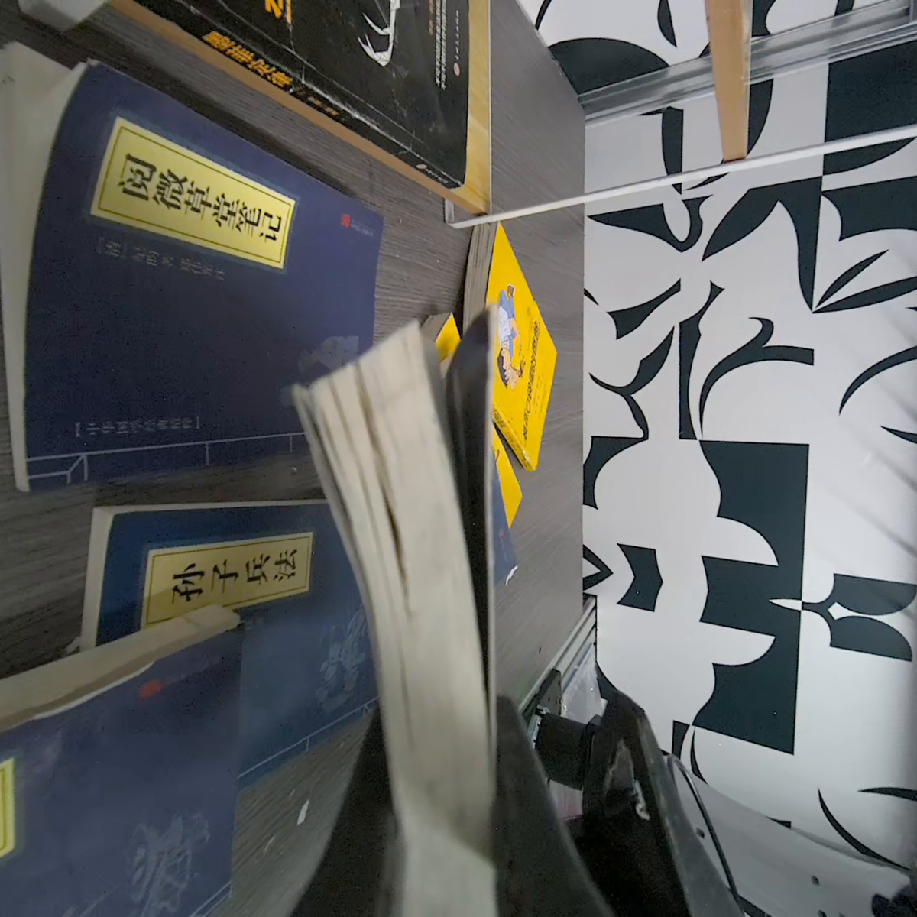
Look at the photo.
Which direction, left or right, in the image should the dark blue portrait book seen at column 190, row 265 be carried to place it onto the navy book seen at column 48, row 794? left
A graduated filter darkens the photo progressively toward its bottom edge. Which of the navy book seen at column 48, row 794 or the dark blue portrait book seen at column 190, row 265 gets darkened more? the navy book
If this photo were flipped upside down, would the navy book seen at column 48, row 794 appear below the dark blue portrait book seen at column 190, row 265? no
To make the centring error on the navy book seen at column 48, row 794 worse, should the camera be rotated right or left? right
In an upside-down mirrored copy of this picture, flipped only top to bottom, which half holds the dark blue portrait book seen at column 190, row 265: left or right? left
